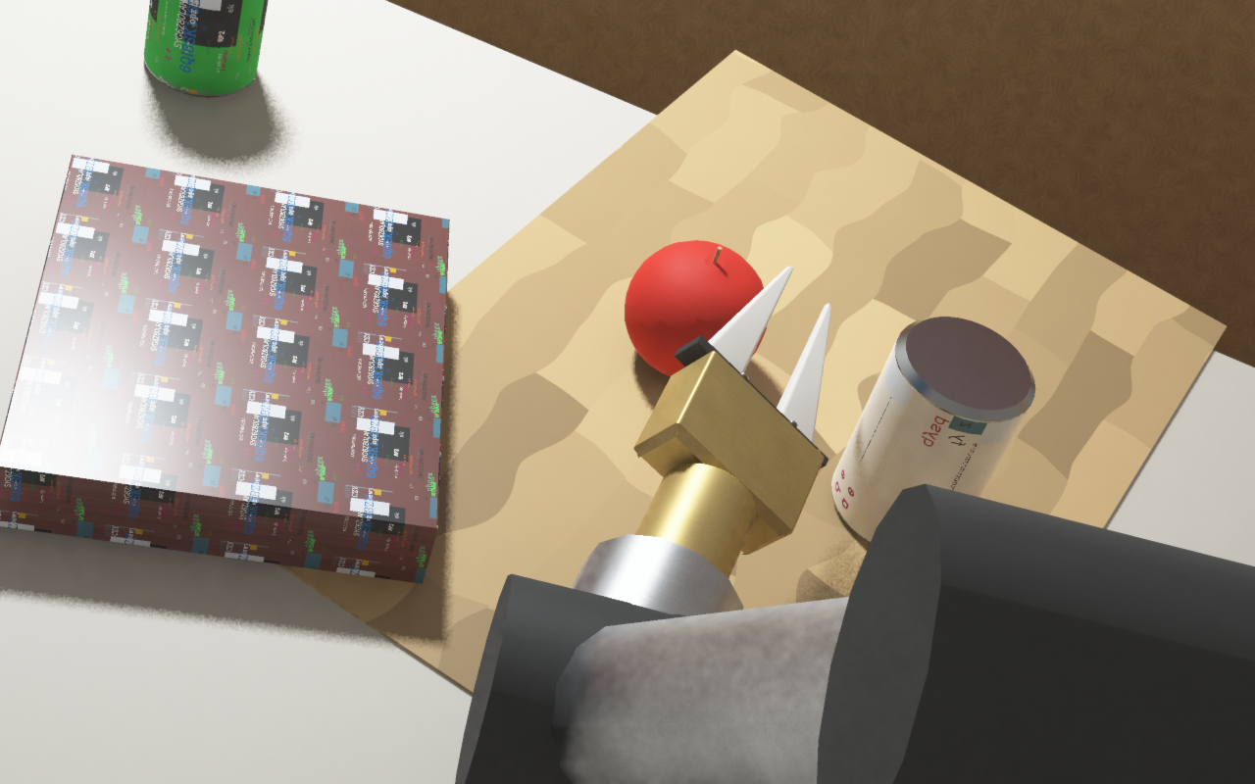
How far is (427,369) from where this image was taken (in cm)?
103.7

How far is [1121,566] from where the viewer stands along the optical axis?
0.51 m

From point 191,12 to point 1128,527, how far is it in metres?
0.60

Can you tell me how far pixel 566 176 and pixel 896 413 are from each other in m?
0.30

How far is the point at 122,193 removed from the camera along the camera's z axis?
3.516 ft

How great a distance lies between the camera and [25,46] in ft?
3.95

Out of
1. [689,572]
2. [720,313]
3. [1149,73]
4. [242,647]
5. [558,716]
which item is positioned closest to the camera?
[558,716]

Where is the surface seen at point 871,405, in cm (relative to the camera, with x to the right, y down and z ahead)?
(12.4, 0.7, 105.8)

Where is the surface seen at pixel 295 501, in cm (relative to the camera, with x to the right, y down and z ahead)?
(-15.2, 5.0, 95.4)

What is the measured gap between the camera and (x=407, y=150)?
122.5 cm

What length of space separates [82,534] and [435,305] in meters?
0.22

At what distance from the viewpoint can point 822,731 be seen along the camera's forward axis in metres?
0.57

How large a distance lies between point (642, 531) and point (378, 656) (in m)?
0.14

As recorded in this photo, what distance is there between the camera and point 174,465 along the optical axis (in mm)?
950

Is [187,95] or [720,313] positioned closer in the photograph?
[720,313]

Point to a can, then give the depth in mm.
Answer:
[933,418], 1018 mm

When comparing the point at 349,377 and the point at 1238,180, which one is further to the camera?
the point at 1238,180

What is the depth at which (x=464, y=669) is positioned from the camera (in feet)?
3.15
